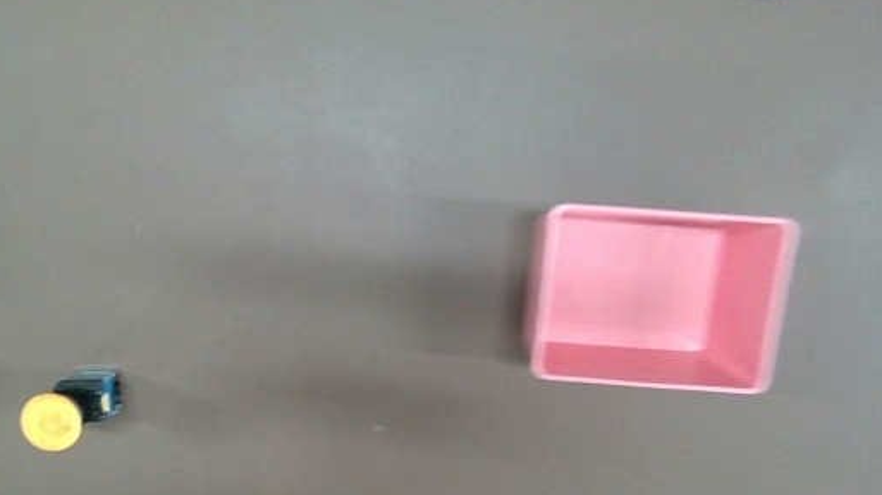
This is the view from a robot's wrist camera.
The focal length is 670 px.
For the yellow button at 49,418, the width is 4 centimeters.
